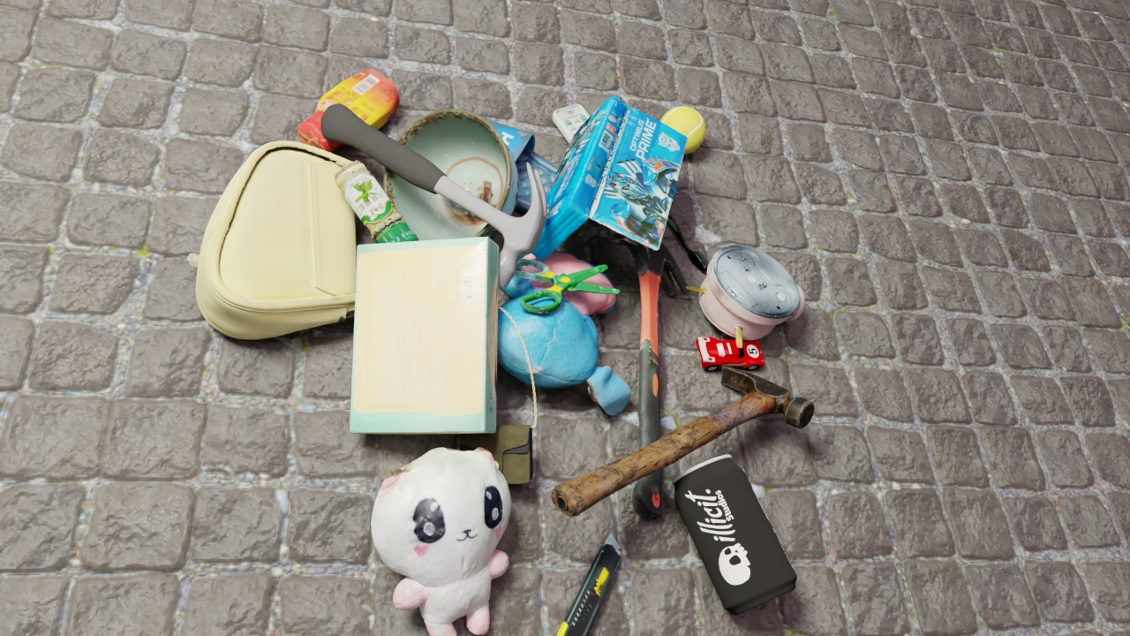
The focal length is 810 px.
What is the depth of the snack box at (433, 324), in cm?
81.3
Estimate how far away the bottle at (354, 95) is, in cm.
99.6
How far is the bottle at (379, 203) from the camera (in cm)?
88.8
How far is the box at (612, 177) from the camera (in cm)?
95.9
